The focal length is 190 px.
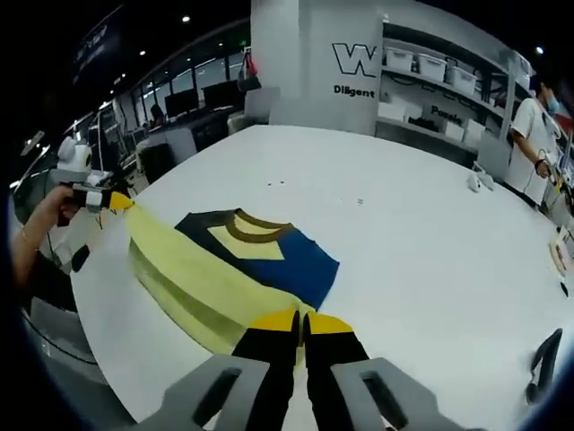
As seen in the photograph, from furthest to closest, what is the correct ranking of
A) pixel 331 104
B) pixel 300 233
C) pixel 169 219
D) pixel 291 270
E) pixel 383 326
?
1. pixel 331 104
2. pixel 169 219
3. pixel 300 233
4. pixel 291 270
5. pixel 383 326

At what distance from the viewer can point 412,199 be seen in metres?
0.423

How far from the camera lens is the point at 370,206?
15.78 inches

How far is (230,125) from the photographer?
1.929 meters

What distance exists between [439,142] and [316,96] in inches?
67.78

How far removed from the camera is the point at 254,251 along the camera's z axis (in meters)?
0.315

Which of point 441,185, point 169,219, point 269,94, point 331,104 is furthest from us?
point 269,94

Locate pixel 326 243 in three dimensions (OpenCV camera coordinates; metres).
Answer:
(0.050, 0.033, 0.328)

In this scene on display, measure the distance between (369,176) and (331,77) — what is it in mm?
2239

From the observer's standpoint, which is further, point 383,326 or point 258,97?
point 258,97

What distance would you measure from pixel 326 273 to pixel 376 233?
0.452 feet

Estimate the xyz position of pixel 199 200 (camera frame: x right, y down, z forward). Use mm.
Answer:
(-254, -63, 442)

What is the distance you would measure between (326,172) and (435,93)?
2.387 metres

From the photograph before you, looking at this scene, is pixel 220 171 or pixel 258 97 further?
pixel 258 97

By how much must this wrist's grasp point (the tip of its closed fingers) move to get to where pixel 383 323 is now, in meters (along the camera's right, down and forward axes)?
(0.107, 0.080, 0.088)

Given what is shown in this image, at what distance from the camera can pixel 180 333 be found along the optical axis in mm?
203

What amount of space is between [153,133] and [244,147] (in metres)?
2.283

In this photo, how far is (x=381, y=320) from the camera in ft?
0.722

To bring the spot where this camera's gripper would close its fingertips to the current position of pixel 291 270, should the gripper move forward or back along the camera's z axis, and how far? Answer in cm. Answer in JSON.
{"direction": "forward", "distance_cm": 15.7}

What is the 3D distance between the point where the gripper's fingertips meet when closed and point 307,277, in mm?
147

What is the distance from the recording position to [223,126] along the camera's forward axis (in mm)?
2050

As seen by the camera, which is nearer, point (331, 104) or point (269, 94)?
point (331, 104)

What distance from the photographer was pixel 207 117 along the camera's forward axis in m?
1.788

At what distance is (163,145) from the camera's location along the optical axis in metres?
1.847

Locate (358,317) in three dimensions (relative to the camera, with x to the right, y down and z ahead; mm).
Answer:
(83, 126, 227)

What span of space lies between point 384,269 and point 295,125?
100.5cm

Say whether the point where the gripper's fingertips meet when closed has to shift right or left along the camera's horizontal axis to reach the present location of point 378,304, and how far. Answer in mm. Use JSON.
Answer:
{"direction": "right", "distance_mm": 106}
